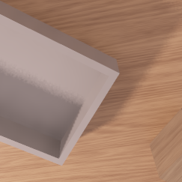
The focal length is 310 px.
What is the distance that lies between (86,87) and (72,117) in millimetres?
39

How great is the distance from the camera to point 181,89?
32.4cm

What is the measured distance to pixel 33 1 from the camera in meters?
0.282

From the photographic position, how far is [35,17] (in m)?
0.288

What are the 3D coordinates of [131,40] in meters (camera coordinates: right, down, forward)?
(0.038, -0.048, 0.299)

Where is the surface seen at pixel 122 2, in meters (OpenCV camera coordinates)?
(0.028, -0.079, 0.283)

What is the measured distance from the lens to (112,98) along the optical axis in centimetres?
32.7

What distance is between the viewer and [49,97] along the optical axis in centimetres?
32.2

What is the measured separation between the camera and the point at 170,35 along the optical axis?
0.298 m

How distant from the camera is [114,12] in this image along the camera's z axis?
0.287m

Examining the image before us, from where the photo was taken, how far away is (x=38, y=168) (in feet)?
1.209
